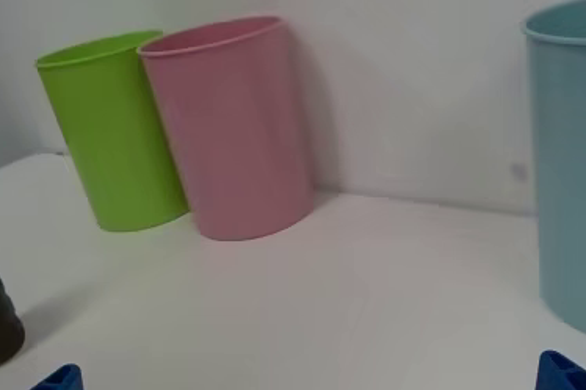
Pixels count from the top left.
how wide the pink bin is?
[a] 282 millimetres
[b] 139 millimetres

b

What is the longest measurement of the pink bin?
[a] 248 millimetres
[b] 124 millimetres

a

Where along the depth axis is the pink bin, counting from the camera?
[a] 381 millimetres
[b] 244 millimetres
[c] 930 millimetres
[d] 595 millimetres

d

